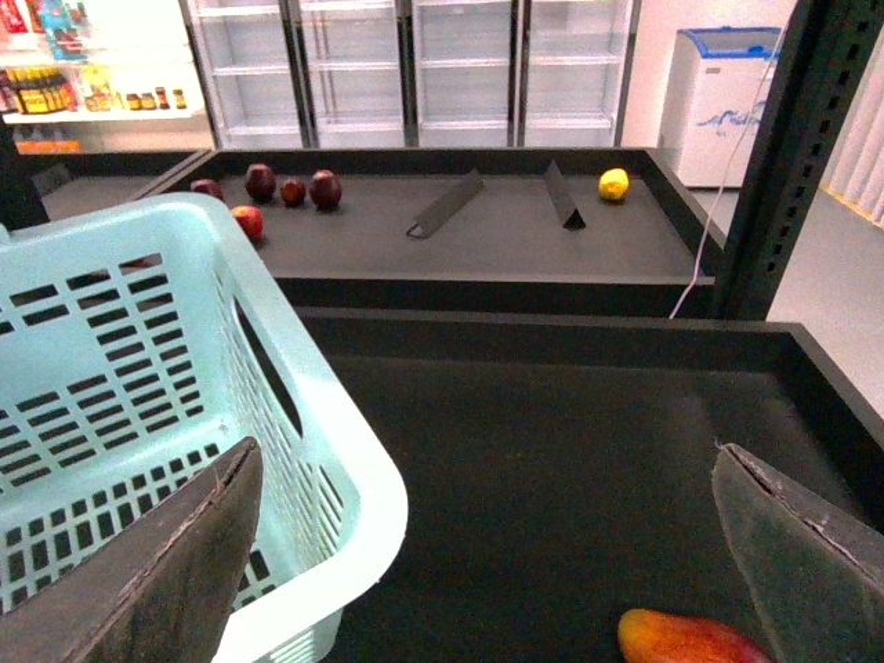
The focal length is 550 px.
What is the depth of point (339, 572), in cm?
17.8
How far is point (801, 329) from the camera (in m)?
0.715
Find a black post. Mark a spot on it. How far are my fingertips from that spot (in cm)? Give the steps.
Where the fingertips would meet: at (485, 461), depth ≈ 10.0 cm
Black post: at (781, 154), depth ≈ 65.6 cm
Forward = object depth − fingertip depth = 65.6 − 10.0 = 55.6 cm
Right of the fingertips ≈ 40.0 cm
Down from the fingertips ≈ -24.5 cm
Total distance = √(forward² + right² + down²) = √(55.6² + 40.0² + (-24.5)²) = 72.7 cm
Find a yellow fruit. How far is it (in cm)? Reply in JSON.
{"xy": [611, 184], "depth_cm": 125.1}
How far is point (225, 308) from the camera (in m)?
0.350
